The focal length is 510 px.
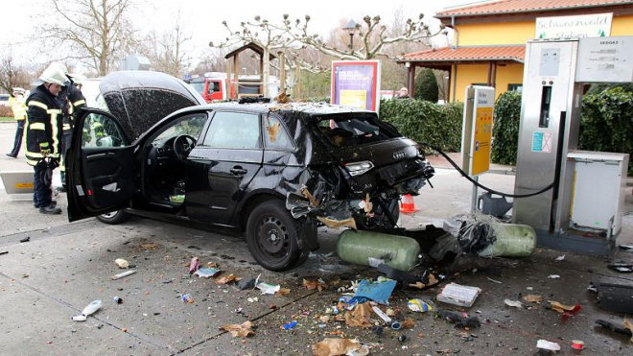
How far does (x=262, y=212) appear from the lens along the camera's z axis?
5020mm

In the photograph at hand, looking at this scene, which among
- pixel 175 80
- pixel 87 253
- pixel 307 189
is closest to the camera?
pixel 307 189

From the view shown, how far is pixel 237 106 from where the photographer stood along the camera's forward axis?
5500 millimetres

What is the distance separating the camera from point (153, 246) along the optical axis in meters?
5.93

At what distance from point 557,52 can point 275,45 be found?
17.4 metres

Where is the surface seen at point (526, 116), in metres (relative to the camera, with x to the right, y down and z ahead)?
(2.45, -0.72, 5.95)

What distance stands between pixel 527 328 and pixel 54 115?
21.9 ft

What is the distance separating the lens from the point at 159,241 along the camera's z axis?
20.2ft

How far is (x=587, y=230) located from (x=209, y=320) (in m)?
4.42

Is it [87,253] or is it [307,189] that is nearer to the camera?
[307,189]

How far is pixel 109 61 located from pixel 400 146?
30.2m

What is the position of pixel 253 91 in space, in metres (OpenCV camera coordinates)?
(-3.16, -4.34, 25.58)

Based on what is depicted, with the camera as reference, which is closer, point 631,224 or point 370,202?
point 370,202

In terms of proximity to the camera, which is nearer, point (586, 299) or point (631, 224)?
point (586, 299)

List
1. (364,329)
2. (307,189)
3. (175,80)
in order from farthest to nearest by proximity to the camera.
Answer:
(175,80) → (307,189) → (364,329)

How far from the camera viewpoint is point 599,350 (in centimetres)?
351

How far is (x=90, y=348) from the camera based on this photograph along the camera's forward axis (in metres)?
3.57

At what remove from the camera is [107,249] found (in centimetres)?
582

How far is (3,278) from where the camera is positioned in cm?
492

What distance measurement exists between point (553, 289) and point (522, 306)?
58 cm

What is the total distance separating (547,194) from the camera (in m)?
5.89

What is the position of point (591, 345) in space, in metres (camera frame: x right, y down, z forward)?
(1.93, 1.18, 3.58)

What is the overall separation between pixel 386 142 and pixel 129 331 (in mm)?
3100
